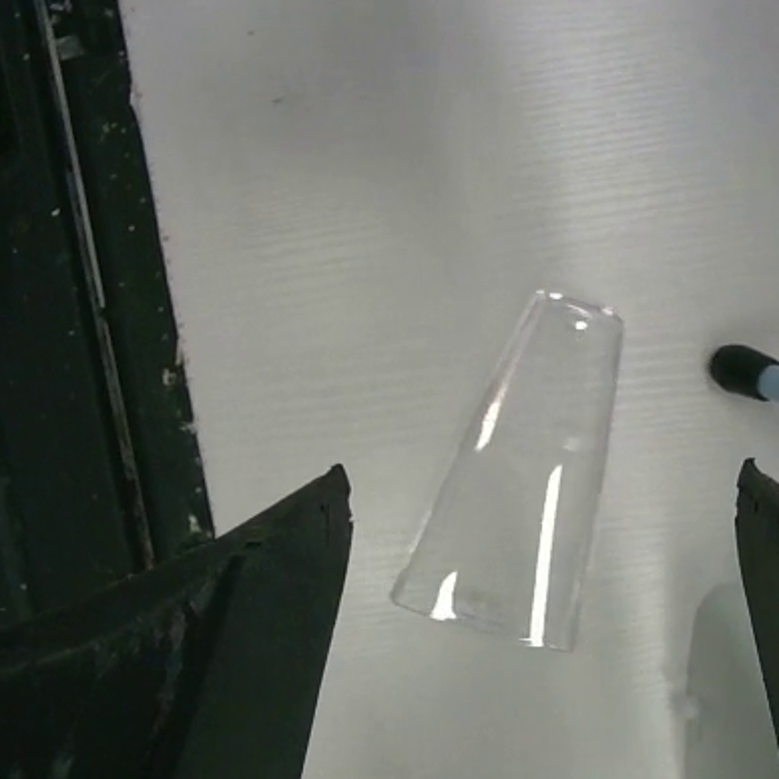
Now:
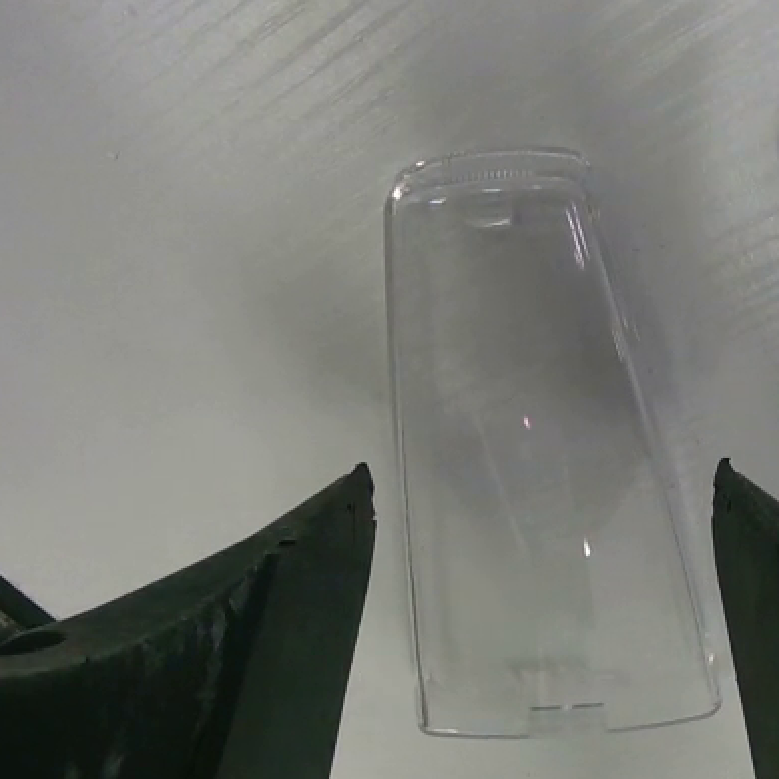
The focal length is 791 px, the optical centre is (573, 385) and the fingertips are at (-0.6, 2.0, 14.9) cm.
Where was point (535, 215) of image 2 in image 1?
[596, 328]
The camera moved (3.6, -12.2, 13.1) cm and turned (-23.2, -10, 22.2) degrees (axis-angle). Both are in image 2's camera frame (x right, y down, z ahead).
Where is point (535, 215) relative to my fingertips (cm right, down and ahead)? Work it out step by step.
Match in image 1: (596, 328)
Lens distortion: small
With the camera's turn undone = (596, 328) rotated by (23.2, 10, -22.2) degrees = (651, -55)
Shift in y = -55 - 215 = -270 px
Pixels from centre = -55 - 385 = -440 px
Depth = (focal length * move down - pixels from centre * move ahead) / shift = (791 * (-12.2) - (-440) * 13.1) / (-270) = (-9650.2 - (-5764)) / (-270) = -3886.2 / (-270) = 14.4 cm
Right of the camera = (x - centre x) * depth / focal length = (535 - 573) * 14.4 / 791 = -0.7 cm
Down from the camera = (y - centre y) * depth / focal length = (215 - 385) * 14.4 / 791 = -3.1 cm
From the fingertips = (right, down, depth) - fingertips = (-0.7, -3.1, 14.4) - (-0.6, 2.0, 14.9) = (-0.1, -5.1, -0.5) cm
Between the fingers? no
